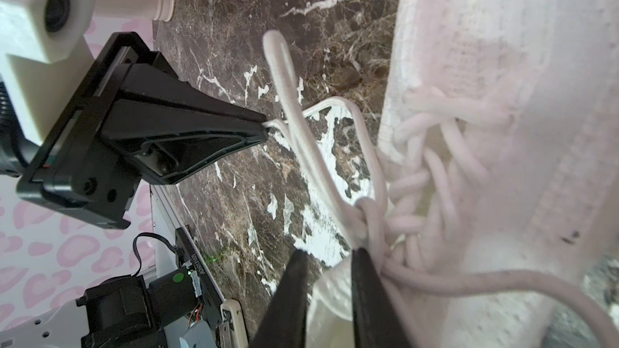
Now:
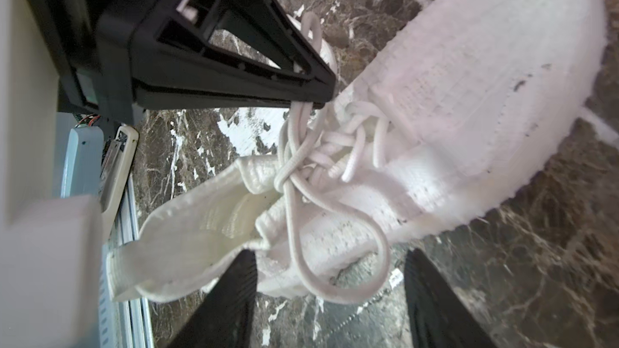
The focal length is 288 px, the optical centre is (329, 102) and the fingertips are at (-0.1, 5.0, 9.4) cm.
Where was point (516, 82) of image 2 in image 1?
out of view
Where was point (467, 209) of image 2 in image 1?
out of view
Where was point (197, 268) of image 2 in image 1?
out of view
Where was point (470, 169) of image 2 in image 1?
[614, 99]
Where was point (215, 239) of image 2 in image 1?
out of view
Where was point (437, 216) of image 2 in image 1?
out of view
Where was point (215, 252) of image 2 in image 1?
out of view
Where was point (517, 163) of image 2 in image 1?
out of view
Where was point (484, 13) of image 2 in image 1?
out of view
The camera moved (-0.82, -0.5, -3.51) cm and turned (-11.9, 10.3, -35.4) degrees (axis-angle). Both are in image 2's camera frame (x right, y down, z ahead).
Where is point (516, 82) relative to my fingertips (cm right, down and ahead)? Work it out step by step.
In image 1: out of view, so can't triangulate
Estimated depth: about 11.9 cm
Right of the camera = (x - centre x) * depth / focal length = (516 - 329) * 11.9 / 288 = 7.7 cm
Down from the camera = (y - centre y) * depth / focal length = (82 - 102) * 11.9 / 288 = -0.8 cm
From the fingertips = (right, down, depth) - fingertips = (7.7, -0.8, 11.9) - (-0.1, 5.0, 9.4) = (7.8, -5.8, 2.5) cm
Between the fingers? no
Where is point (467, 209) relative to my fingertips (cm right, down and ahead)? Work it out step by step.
In image 1: out of view, so can't triangulate
Estimated depth: about 13.4 cm
Right of the camera: about 6.4 cm
Down from the camera: about 4.7 cm
From the fingertips = (right, down, depth) - fingertips = (6.4, 4.7, 13.4) - (-0.1, 5.0, 9.4) = (6.5, -0.3, 4.0) cm
Between the fingers? no
